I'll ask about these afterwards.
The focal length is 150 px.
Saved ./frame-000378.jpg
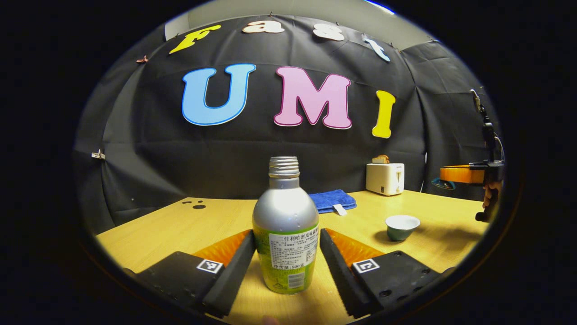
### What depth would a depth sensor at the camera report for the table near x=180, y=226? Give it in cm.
27.1

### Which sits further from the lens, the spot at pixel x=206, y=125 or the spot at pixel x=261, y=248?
spot at pixel x=206, y=125

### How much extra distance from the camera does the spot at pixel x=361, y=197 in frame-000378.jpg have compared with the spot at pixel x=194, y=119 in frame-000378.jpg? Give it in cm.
13.9

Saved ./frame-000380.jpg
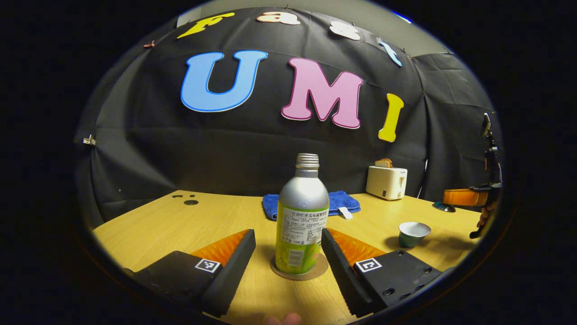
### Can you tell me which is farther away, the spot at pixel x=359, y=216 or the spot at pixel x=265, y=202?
spot at pixel x=265, y=202

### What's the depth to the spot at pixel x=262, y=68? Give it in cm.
44.8

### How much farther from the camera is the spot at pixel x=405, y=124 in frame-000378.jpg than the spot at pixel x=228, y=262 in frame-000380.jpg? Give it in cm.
65.0

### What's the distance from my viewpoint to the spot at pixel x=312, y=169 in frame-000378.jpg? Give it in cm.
64.3

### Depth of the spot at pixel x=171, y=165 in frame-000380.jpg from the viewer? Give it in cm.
48.0

